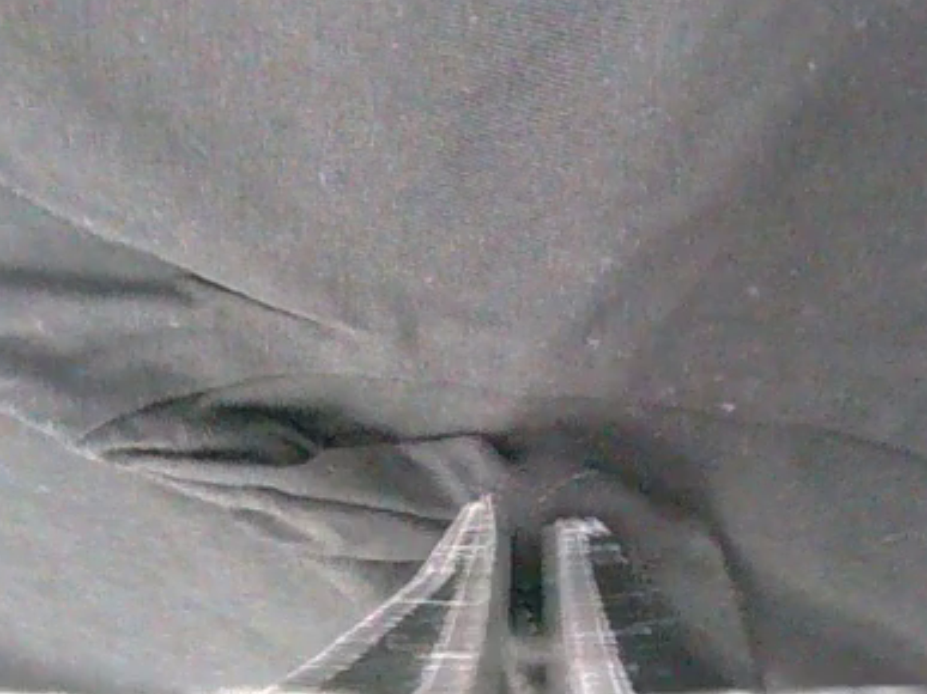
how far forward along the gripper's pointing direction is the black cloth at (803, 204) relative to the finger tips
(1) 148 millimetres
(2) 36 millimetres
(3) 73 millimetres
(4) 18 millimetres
(4)
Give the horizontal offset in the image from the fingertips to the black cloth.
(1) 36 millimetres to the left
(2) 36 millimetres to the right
(2)
